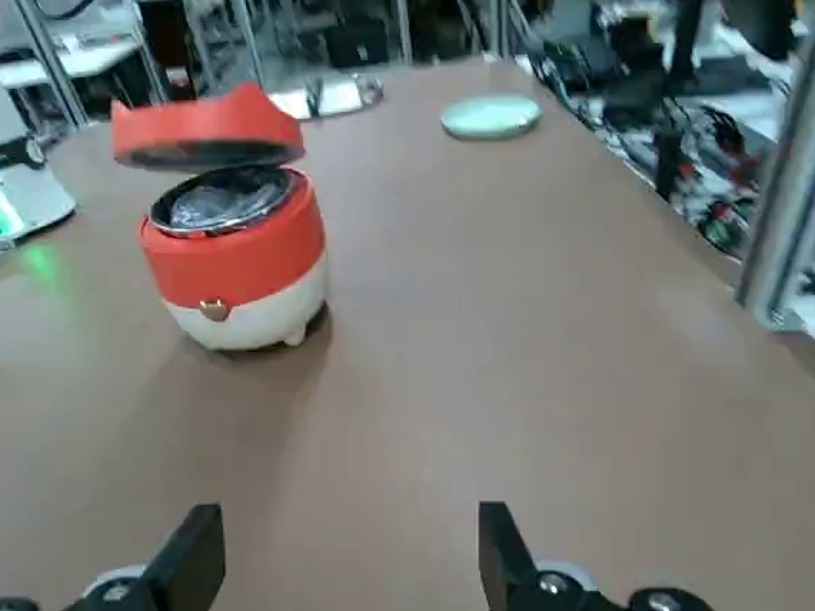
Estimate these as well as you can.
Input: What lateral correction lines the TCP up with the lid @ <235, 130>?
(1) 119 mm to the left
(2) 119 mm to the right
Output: 1
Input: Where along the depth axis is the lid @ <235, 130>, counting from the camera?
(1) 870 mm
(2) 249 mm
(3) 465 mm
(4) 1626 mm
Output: 3
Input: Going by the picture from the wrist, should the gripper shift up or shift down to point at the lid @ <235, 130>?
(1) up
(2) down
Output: 1
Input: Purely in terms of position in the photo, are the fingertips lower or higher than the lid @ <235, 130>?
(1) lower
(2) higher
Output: 1
